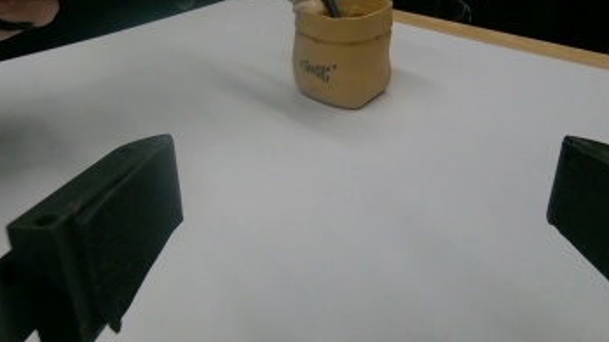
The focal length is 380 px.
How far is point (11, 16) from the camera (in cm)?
23.6
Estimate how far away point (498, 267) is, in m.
0.18
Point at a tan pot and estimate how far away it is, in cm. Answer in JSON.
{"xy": [341, 44], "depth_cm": 28.0}
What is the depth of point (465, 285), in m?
0.18
